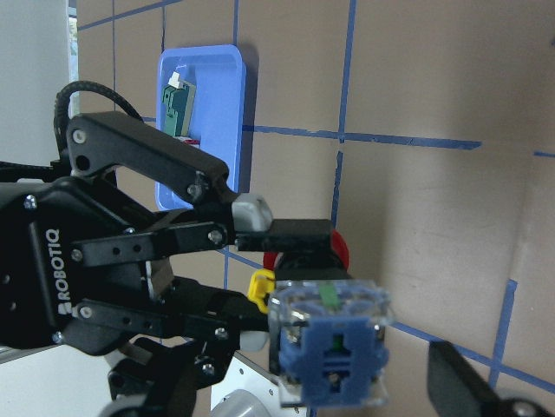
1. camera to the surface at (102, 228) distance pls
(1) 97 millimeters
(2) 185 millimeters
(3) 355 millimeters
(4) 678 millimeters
(2)
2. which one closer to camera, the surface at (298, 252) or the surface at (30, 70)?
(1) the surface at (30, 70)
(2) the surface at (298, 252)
(2)
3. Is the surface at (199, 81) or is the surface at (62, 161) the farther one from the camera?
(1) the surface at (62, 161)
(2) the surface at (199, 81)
(2)
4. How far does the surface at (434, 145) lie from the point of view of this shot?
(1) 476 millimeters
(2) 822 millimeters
(1)
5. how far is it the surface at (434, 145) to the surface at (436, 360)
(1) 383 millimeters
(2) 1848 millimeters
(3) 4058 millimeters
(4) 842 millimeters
(1)
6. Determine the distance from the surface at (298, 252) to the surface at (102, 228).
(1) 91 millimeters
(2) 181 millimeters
(1)
